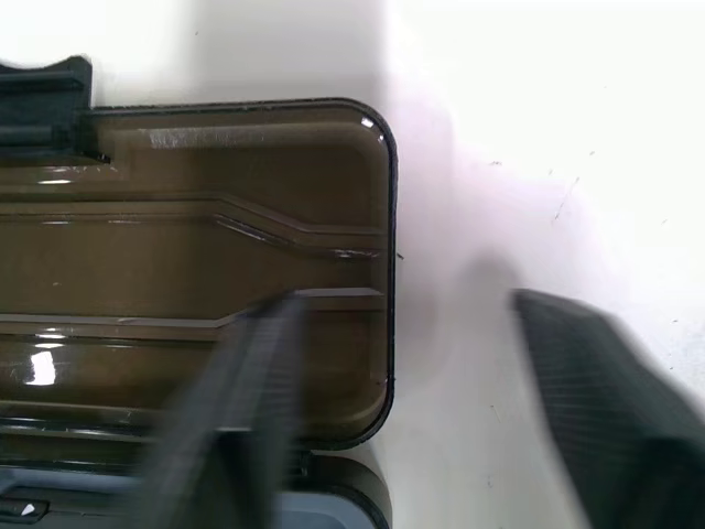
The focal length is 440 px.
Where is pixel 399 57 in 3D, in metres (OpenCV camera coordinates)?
(0.014, -0.055, 0.115)

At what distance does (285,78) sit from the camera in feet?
0.381

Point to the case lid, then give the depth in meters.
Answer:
(199, 254), 0.116 meters

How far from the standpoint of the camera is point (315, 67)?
11.6 cm

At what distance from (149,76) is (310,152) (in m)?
0.052

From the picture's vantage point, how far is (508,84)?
0.113 meters

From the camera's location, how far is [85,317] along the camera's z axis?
4.73 inches

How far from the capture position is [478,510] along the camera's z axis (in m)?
0.111

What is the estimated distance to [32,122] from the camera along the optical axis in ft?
0.381

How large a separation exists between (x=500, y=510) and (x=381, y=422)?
0.124 ft

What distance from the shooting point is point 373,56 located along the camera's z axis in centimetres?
11.5

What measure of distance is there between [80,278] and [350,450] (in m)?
0.088

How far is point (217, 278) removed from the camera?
116 millimetres

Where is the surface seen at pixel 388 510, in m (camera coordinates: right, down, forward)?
(0.011, 0.063, 0.110)

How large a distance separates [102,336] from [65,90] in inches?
2.69
